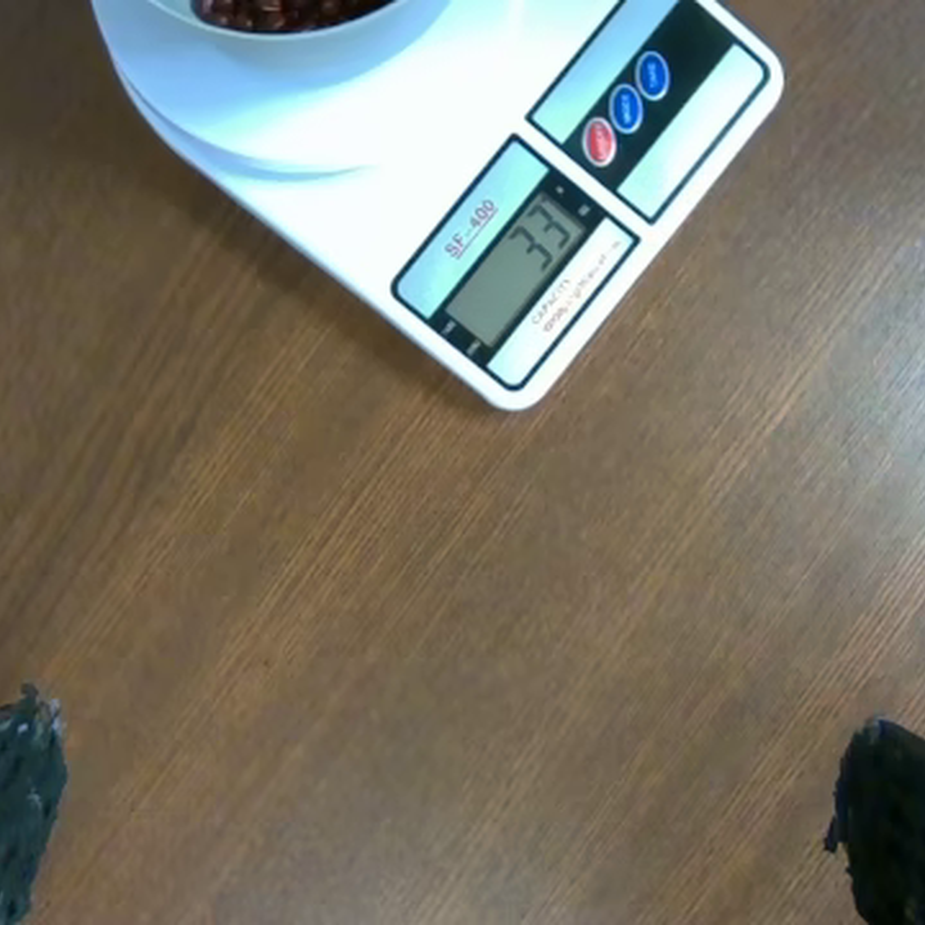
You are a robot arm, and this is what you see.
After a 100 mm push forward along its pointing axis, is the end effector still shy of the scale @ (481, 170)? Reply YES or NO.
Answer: YES
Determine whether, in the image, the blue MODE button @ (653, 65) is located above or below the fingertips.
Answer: above
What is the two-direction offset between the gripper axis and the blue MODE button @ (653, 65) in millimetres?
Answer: right: 65; up: 70
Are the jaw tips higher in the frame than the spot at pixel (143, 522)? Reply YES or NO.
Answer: NO
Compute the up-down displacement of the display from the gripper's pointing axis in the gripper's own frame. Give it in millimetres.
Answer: up: 19
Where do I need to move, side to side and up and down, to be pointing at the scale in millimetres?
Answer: right: 7; up: 38
